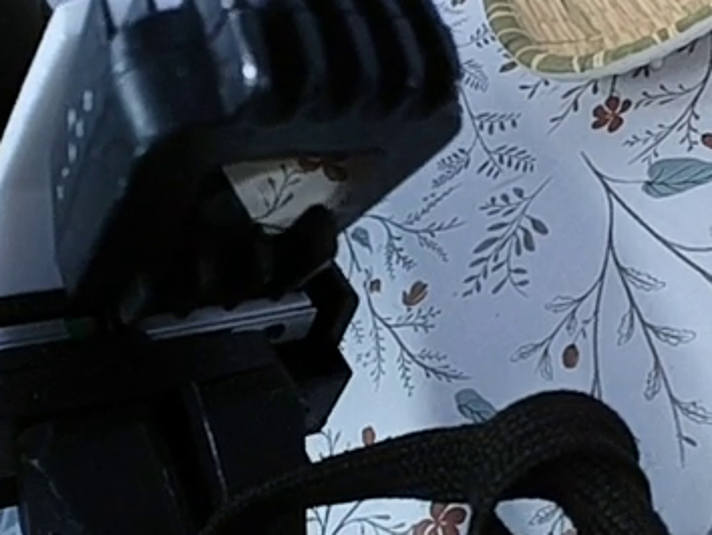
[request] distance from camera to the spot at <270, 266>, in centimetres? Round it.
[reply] 9 centimetres or so.
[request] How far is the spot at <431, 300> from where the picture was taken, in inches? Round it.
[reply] It's 10 inches away.
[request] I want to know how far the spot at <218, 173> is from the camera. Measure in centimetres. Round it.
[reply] 6 centimetres.
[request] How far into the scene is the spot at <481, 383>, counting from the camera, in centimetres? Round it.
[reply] Roughly 22 centimetres from the viewpoint.
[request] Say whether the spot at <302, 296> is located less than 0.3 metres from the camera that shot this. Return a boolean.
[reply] True
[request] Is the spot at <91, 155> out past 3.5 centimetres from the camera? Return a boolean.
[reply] True
